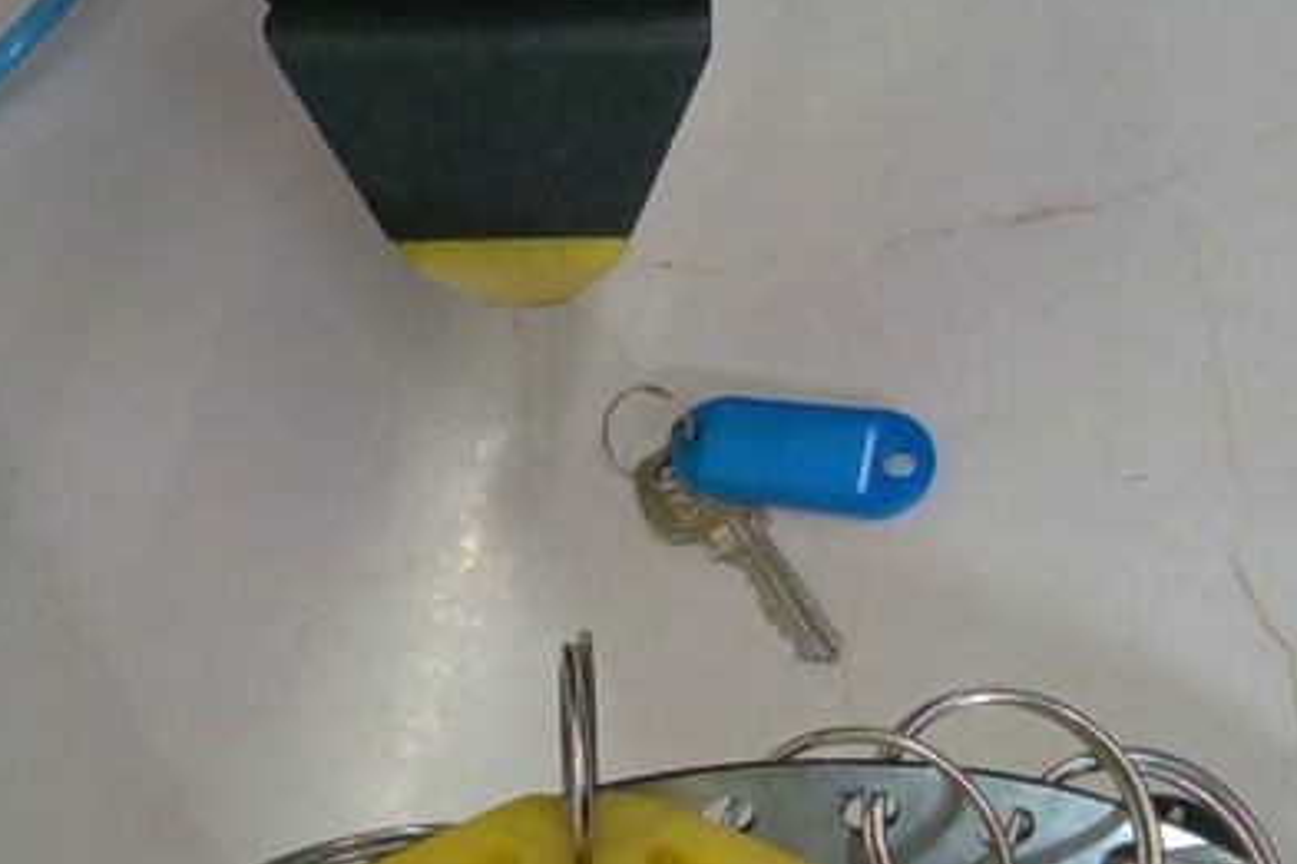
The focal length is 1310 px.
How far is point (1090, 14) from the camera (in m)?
0.273
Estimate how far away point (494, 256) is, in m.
0.193
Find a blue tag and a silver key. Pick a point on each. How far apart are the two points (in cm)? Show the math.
Blue tag: pixel (752, 451), depth ≈ 23.6 cm
Silver key: pixel (686, 518), depth ≈ 24.3 cm
Offset in the image plane ≈ 1.7 cm
Depth offset = 24.3 - 23.6 = 0.7 cm
Straight-line distance = √(offset in the image plane² + depth offset²) = √(1.7² + 0.7²) = 1.8 cm
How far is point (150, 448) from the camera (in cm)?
29.9
